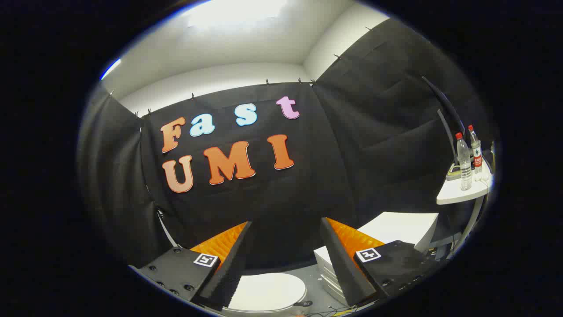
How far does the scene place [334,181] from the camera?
136.7 centimetres

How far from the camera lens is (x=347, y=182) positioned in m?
1.39

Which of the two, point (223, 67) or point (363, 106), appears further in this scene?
point (223, 67)

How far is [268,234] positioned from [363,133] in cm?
137.6

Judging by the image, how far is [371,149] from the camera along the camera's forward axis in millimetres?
1126

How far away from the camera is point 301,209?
4.182 ft

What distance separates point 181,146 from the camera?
106.6 centimetres

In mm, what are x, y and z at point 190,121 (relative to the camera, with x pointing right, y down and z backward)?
(-933, -475, -1117)

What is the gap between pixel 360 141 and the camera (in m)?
1.21

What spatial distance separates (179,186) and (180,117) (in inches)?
30.81

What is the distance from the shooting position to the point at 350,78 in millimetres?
1068

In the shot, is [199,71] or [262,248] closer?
[262,248]

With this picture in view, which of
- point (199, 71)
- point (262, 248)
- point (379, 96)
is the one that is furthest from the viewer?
point (199, 71)

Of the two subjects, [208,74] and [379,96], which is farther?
[208,74]

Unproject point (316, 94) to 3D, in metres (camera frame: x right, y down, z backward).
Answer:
(0.381, -1.001, -1.577)

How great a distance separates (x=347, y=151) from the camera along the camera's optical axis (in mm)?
1365

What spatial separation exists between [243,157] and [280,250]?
3.604 feet

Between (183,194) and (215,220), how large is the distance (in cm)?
40.5

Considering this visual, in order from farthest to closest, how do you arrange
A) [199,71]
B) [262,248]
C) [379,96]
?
[199,71] > [262,248] > [379,96]

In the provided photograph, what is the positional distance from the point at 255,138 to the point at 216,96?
716 mm

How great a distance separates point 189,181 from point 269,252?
3.581ft

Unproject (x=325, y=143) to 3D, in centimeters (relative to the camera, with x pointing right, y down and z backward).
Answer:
(39.9, -24.0, -141.2)

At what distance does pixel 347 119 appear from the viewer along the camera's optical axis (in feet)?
4.20
